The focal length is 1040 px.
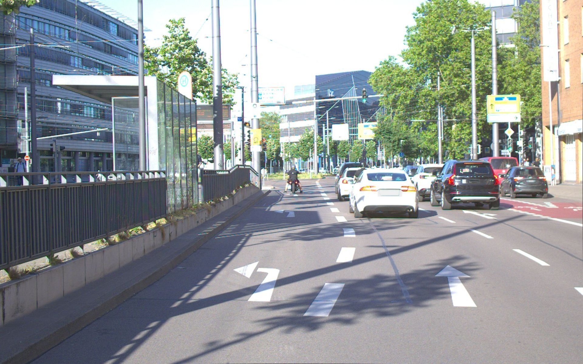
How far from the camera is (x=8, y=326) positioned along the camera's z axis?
878 centimetres

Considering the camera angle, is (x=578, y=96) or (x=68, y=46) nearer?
(x=68, y=46)

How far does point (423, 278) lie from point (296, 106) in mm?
47044

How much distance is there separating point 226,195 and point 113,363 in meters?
22.9

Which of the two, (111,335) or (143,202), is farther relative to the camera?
(143,202)

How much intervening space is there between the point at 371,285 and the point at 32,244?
4966mm

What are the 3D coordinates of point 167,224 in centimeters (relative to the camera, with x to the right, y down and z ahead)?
(-214, 80, 1821)

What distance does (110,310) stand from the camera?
1039 cm

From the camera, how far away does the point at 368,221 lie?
28.1 m

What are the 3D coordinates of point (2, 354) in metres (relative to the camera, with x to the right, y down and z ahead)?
(-2.16, 1.32, 7.83)

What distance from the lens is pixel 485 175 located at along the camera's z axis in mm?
35385

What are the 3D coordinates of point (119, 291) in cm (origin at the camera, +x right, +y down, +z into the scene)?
(-190, 125, 1159)

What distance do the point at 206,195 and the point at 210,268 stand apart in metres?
8.27

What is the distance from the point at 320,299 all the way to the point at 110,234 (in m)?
3.13

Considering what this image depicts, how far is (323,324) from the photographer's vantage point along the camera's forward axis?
10167mm

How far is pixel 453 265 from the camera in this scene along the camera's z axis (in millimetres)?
16258

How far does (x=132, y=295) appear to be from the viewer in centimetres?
1156

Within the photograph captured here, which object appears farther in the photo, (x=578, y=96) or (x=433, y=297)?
(x=578, y=96)

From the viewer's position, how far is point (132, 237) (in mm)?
14538

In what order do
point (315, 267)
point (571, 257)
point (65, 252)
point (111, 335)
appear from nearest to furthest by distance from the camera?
point (111, 335)
point (65, 252)
point (315, 267)
point (571, 257)

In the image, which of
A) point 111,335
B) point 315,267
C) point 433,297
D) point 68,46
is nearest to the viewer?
point 111,335

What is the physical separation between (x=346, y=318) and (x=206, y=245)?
28.4 ft

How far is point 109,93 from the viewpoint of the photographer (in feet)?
71.3
